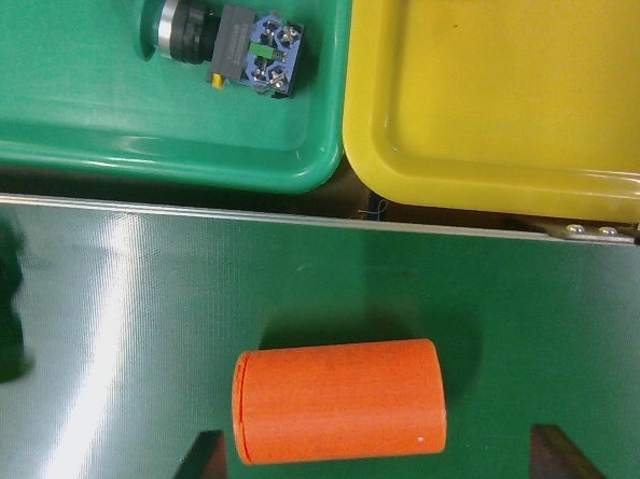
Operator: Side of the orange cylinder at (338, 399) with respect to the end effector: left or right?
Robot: Left
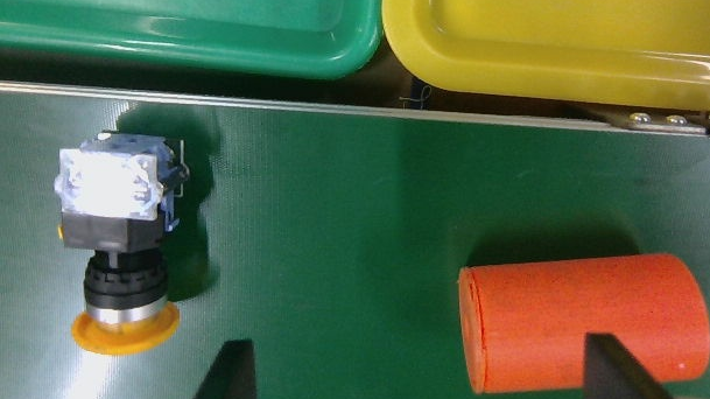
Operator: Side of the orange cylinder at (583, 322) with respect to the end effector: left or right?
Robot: Right
